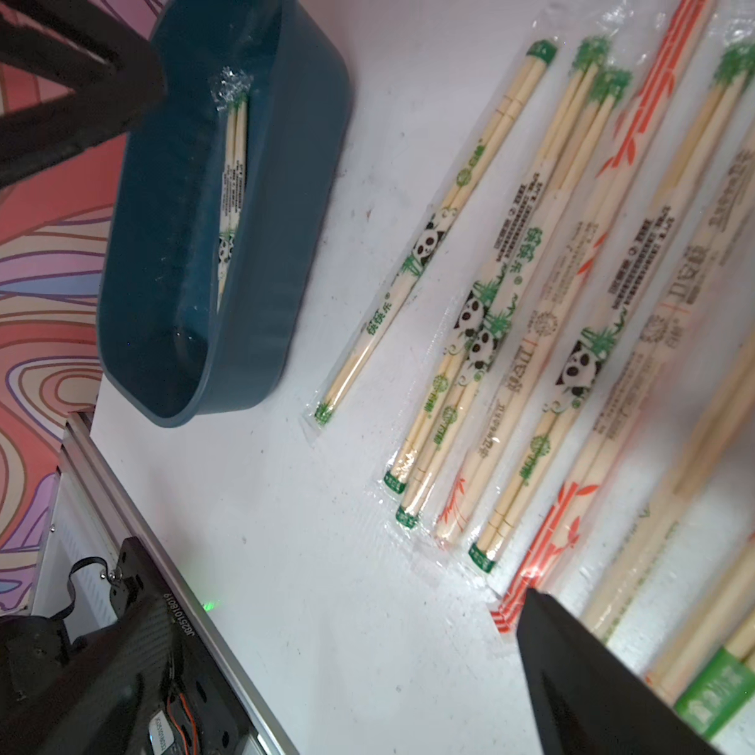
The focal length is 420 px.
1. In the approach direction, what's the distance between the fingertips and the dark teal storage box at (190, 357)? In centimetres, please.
24.4
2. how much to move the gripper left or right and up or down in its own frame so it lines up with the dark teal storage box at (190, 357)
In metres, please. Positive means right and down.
-0.130, 0.049
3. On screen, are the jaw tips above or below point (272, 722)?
above
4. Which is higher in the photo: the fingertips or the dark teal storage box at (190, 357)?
the dark teal storage box at (190, 357)
